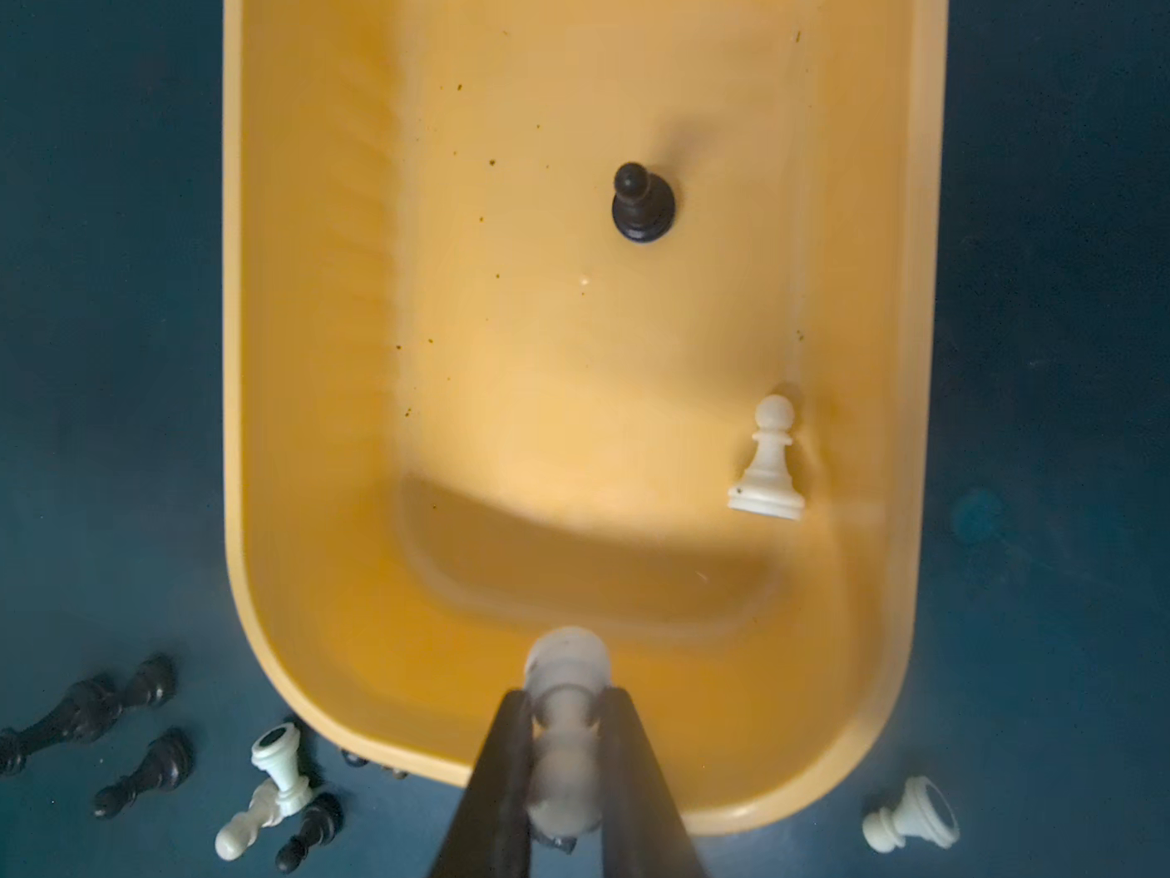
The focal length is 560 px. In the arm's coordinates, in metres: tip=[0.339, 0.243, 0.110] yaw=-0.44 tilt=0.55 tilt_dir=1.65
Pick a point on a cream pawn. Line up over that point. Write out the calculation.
Cream pawn: at (566, 666)
Spot straight below the gripper: (632, 578)
Gap right in the picture ≈ 0.003 m
Gap up in the picture ≈ 0.012 m (measured parallel to the ground, though from here the point appears below the landing spot)
Picture right, in the arm's axes = (cos(yaw), sin(yaw)) = (cos(-0.44), sin(-0.44)) = (0.905, -0.426)
Picture up, in the arm's axes = (-sin(yaw), cos(yaw)) = (0.426, 0.905)
Move = gap right * picture right + gap up * picture up = 0.003 * (0.905, -0.426) + 0.012 * (0.426, 0.905) = (0.008, 0.010) m
Goal = tip + move = (0.339, 0.243) + (0.008, 0.010) = (0.347, 0.253) m
Length of the move = sqrt(0.008^2 + 0.010^2) = 0.013 m
Lined up before moving (within 0.02 m)? 0.013 < 0.02, so yes
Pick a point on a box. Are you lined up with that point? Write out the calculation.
Box: at (233, 350)
Spot straight below the gripper: (632, 578)
Gap right in the picture ≈ -0.095 m
Gap up in the picture ≈ 0.065 m
Picture right, in the arm's axes = (cos(yaw), sin(yaw)) = (cos(-0.44), sin(-0.44)) = (0.905, -0.426)
Picture up, in the arm's axes = (-sin(yaw), cos(yaw)) = (0.426, 0.905)
Move = gap right * picture right + gap up * picture up = -0.095 * (0.905, -0.426) + 0.065 * (0.426, 0.905) = (-0.058, 0.099) m
Goal = tip + move = (0.339, 0.243) + (-0.058, 0.099) = (0.281, 0.342) m
Length of the move = sqrt((-0.058)^2 + 0.099^2) = 0.115 m
Lined up (within 0.02 m)? 0.115 >= 0.02, so no
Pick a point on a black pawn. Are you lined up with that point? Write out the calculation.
Black pawn: at (642, 204)
Spot straight below the gripper: (632, 578)
Gap right in the picture ≈ 0.005 m
Gap up in the picture ≈ 0.109 m
Picture right, in the arm's axes = (cos(yaw), sin(yaw)) = (cos(-0.44), sin(-0.44)) = (0.905, -0.426)
Picture up, in the arm's axes = (-sin(yaw), cos(yaw)) = (0.426, 0.905)
Move = gap right * picture right + gap up * picture up = 0.005 * (0.905, -0.426) + 0.109 * (0.426, 0.905) = (0.051, 0.097) m
Goal = tip + move = (0.339, 0.243) + (0.051, 0.097) = (0.390, 0.340) m
Length of the move = sqrt(0.051^2 + 0.097^2) = 0.110 m
Lined up (within 0.02 m)? 0.110 >= 0.02, so no
